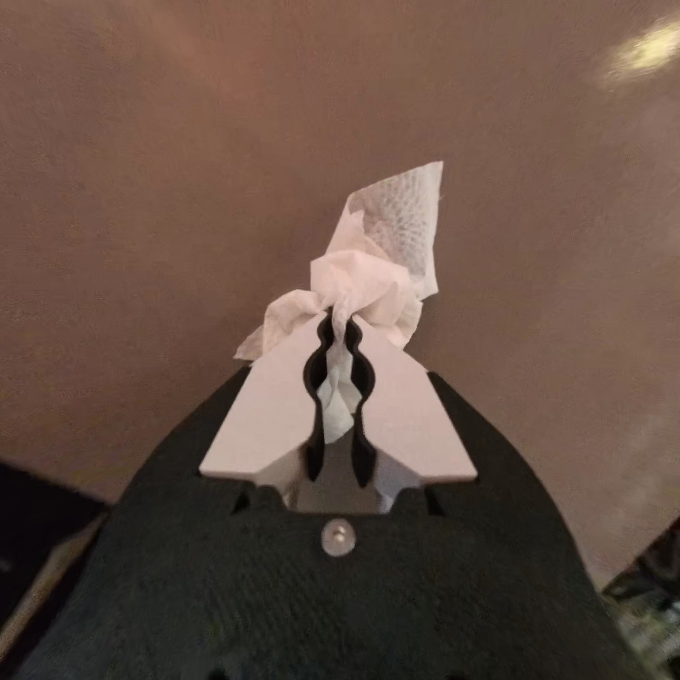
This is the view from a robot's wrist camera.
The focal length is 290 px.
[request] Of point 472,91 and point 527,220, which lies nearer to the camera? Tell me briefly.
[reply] Point 472,91 is nearer.
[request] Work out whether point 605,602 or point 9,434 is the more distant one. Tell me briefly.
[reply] Point 605,602 is farther.
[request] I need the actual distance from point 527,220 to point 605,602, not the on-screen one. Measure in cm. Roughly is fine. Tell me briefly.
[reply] I'd say 262 centimetres.
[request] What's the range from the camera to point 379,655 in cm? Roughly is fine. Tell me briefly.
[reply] Estimated at 4 centimetres.
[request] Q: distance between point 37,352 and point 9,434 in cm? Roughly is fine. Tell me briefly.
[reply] Approximately 4 centimetres.
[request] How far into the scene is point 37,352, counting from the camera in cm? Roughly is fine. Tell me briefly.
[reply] Approximately 13 centimetres.
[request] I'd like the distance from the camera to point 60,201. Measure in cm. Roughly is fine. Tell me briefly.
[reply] 12 centimetres or so.
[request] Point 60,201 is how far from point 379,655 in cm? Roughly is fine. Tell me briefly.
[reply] Best guess: 17 centimetres.
